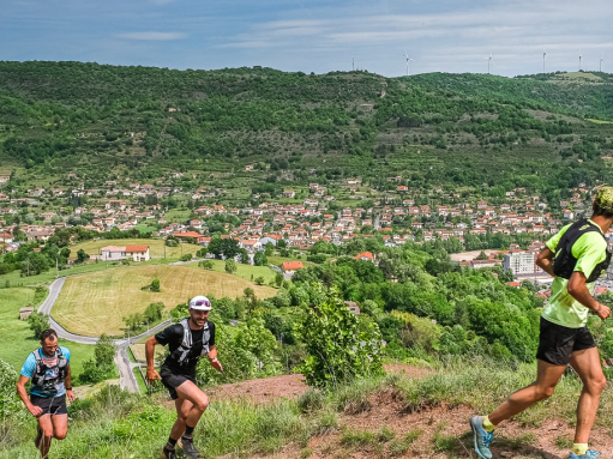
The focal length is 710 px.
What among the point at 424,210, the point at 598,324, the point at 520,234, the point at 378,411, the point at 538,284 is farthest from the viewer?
the point at 424,210

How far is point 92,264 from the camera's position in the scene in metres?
47.2

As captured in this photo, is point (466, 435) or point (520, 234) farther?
point (520, 234)

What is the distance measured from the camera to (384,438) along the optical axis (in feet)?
15.2

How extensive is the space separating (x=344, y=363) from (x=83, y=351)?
76.3 ft

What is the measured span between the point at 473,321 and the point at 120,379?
14433 mm

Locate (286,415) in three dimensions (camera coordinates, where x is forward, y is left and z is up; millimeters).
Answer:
(5223, 127, -1345)

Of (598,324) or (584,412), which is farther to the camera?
(598,324)

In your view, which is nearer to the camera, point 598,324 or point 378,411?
point 378,411

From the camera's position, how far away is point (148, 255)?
163ft

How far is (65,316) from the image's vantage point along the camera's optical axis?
33.6 m

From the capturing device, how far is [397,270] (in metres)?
42.3

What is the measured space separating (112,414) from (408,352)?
9.86 m

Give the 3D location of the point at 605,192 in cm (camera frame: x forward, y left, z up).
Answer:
(361, -161, 20)

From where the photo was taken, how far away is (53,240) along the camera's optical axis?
5371 cm

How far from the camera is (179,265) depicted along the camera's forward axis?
4281cm

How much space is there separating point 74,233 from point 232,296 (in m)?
26.0

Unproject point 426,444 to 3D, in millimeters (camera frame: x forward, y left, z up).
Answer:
(4412, -762, -1363)

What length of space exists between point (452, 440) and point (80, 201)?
82.8 meters

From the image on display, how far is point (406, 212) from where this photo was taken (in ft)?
250

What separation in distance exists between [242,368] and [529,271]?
147 ft

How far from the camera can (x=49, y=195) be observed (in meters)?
85.1

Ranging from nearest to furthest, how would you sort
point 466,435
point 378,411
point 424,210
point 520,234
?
point 466,435 → point 378,411 → point 520,234 → point 424,210
